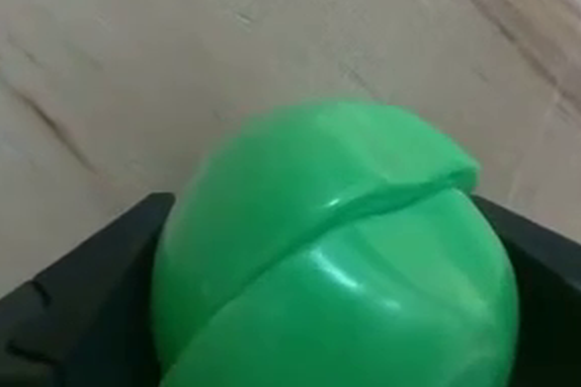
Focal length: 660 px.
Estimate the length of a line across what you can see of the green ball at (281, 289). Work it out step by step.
Physical size ≈ 4.3 cm
Edges: (154, 289), (515, 289)
Apparent size = 515 - 154 = 361 px
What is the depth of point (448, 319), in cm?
7.0
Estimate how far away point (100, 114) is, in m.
0.106
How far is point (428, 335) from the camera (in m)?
0.069
